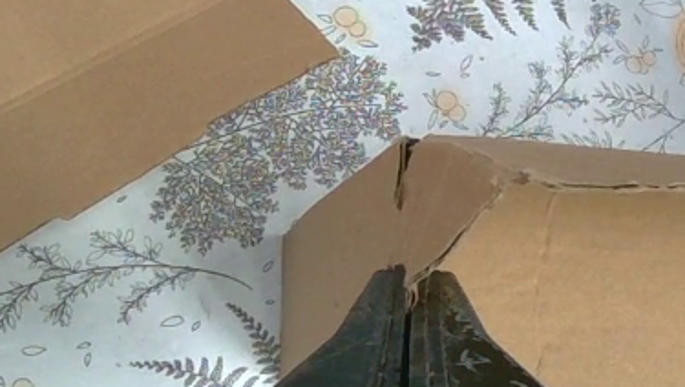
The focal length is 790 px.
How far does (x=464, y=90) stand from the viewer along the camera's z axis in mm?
365

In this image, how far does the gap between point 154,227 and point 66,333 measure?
52mm

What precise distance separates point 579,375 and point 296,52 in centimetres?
17.4

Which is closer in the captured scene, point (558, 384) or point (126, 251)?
point (558, 384)

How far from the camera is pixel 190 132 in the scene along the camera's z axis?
0.932 feet

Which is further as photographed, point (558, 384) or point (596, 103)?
point (596, 103)

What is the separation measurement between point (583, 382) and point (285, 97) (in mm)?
208

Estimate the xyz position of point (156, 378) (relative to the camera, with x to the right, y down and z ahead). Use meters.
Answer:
(-0.072, 0.073, 0.320)

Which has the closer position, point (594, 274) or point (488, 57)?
point (594, 274)

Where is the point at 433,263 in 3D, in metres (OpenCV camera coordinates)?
(0.016, 0.012, 0.135)

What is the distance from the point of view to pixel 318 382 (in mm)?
90

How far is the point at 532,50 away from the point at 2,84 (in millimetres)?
232

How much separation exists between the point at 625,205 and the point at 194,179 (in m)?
0.199

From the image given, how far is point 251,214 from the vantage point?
0.337 metres

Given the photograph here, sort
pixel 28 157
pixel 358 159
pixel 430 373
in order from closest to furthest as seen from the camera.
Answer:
pixel 430 373, pixel 28 157, pixel 358 159

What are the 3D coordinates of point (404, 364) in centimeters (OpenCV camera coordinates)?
(0.8, 2.2, 9.9)

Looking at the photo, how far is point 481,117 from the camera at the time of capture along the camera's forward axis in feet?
1.197

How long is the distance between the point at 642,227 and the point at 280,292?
0.594 feet

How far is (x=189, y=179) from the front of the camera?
33.4 cm

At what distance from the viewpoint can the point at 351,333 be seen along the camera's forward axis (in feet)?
0.347

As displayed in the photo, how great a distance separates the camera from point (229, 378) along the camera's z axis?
1.065 ft

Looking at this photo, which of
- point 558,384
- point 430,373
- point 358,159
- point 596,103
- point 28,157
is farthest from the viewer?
point 596,103

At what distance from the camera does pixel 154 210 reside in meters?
0.330
